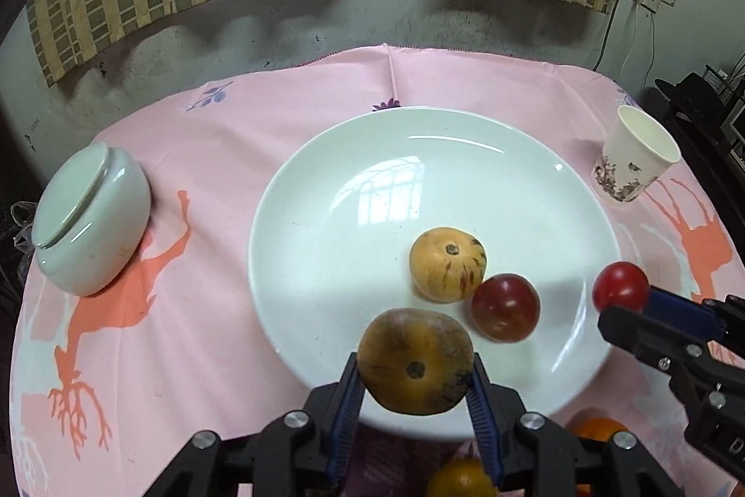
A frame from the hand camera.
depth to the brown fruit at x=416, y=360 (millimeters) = 100
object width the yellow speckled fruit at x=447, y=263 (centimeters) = 4.5
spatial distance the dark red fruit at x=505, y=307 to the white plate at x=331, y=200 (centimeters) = 14.4
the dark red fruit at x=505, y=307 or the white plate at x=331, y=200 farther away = white plate
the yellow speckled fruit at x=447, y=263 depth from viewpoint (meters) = 0.176
